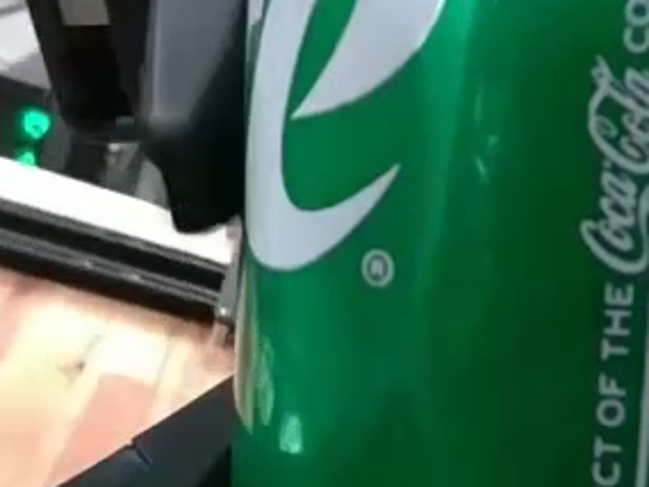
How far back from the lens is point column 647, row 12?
5.3 cm

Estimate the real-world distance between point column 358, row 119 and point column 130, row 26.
8.8 cm

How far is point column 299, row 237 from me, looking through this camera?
6.5 cm

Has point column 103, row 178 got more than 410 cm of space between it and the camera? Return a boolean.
False

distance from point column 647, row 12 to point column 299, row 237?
3.3 cm

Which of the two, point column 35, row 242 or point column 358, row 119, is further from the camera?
Point column 35, row 242

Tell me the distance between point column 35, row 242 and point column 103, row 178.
174.9 cm

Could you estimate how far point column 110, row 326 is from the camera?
56.7 cm

